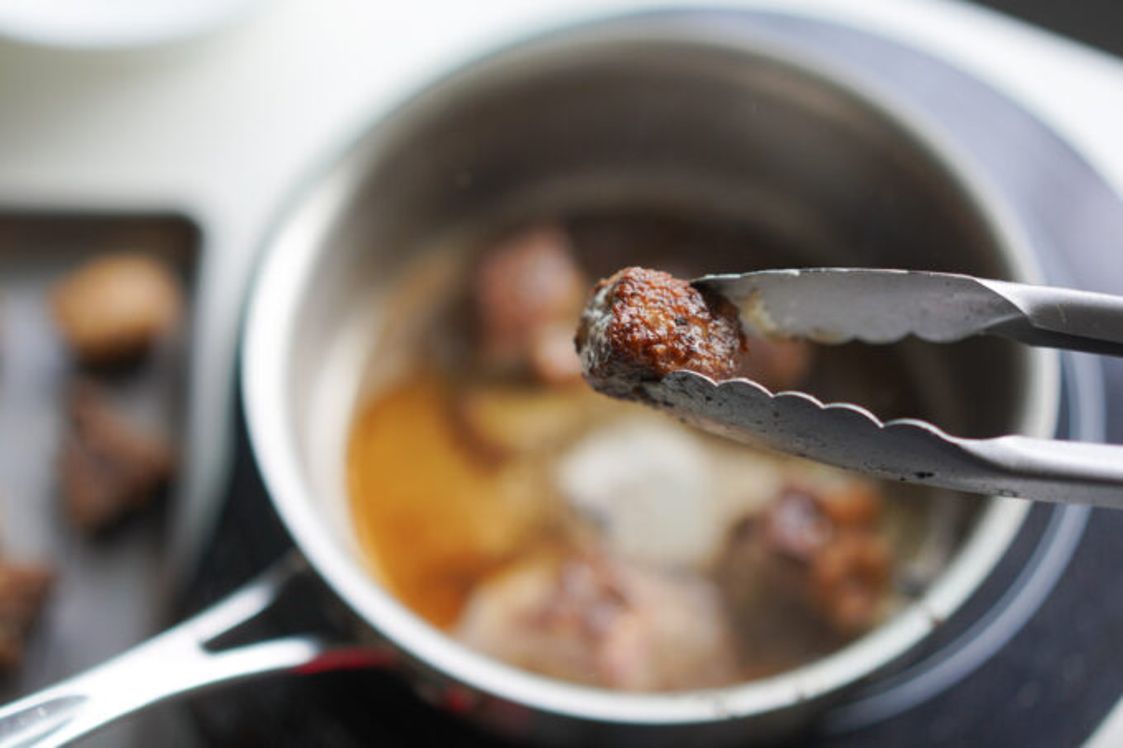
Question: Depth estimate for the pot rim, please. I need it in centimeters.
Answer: I'd say 29.3 centimeters.

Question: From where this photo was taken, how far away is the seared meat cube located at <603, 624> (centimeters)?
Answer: Looks like 33.5 centimeters.

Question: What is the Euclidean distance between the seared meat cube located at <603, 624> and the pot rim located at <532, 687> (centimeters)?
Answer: Just about 4.5 centimeters.

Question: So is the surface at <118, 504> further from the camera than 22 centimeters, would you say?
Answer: Yes.

